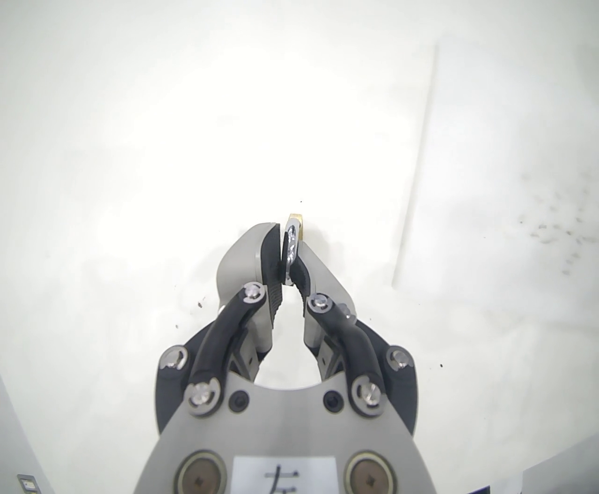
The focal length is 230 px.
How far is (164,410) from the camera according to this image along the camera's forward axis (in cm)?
6.0

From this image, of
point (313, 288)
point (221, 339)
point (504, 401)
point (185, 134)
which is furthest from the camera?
point (504, 401)

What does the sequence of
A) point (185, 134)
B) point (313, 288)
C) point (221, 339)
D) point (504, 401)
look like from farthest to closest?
point (504, 401), point (185, 134), point (313, 288), point (221, 339)

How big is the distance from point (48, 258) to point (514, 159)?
38.1 cm

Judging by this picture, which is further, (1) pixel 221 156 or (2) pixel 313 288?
(1) pixel 221 156

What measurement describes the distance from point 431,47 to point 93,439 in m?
0.436

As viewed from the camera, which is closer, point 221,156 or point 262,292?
point 262,292

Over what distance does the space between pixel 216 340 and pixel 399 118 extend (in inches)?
7.38

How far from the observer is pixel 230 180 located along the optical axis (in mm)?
165

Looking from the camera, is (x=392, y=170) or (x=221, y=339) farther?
(x=392, y=170)

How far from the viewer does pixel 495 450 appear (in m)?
0.188

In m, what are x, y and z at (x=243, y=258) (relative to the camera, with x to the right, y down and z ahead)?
(-0.019, 0.004, 0.088)

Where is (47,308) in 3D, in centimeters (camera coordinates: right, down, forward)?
(-20.1, 5.0, 17.0)

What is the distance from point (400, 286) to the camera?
172mm

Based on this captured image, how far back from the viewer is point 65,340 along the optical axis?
17.3 centimetres

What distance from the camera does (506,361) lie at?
17.9 centimetres

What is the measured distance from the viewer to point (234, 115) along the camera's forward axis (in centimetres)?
16.2

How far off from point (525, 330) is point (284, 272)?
222mm

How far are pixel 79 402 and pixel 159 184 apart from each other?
0.202m

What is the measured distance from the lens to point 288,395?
0.061m

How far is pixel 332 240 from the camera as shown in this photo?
0.169 metres

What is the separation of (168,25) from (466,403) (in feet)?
1.290

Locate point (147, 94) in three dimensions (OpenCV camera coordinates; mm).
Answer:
(-108, -115, 160)
